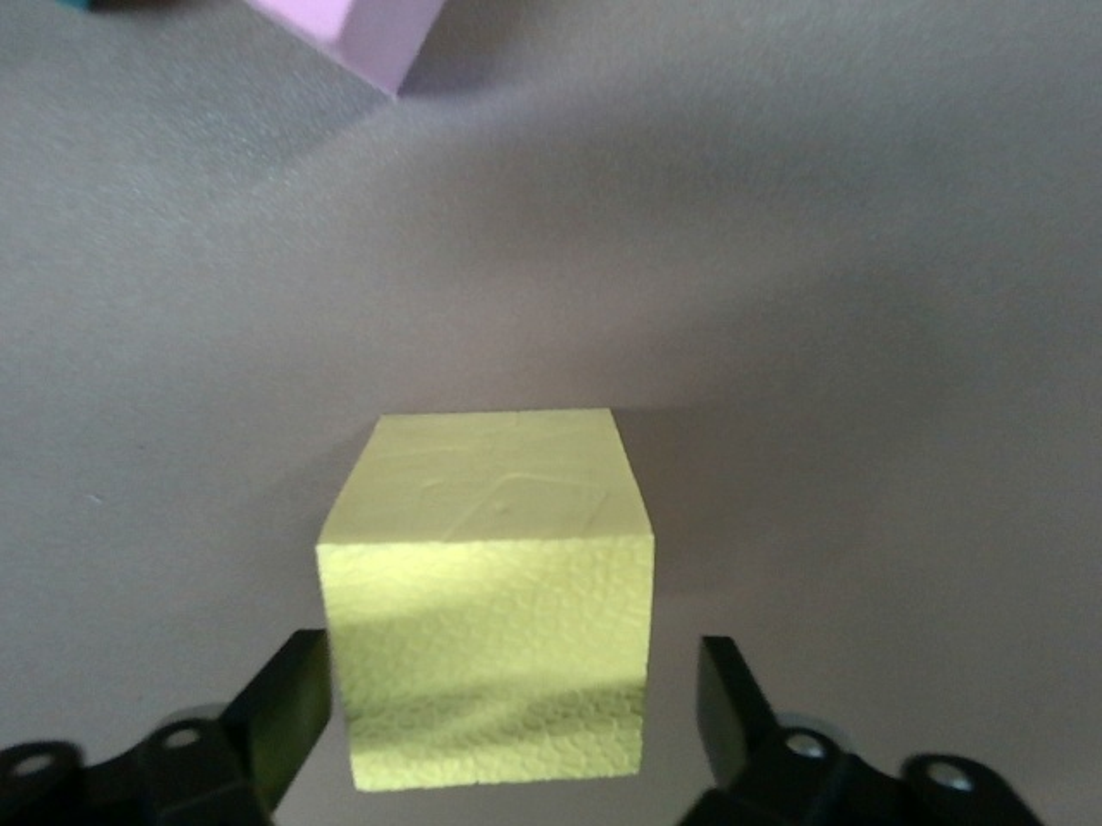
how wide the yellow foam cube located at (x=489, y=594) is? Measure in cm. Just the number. 5.8
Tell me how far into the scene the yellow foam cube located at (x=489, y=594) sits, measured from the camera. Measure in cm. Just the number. 11.9
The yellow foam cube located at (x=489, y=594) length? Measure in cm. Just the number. 8.4
